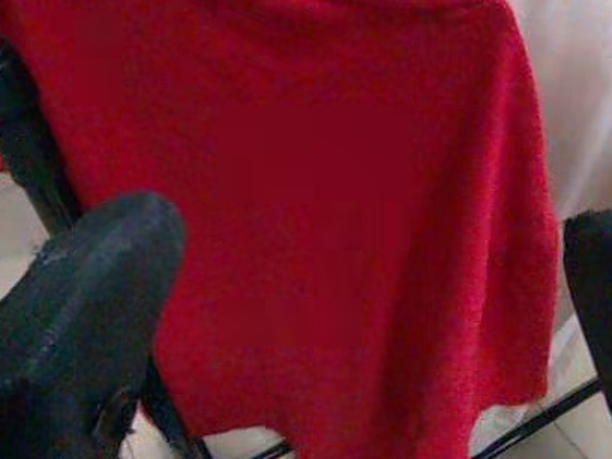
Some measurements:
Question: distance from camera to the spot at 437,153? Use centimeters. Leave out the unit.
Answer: 24.9

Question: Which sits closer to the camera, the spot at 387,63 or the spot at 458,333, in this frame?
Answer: spot at 387,63

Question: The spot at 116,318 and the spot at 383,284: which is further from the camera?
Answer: spot at 383,284

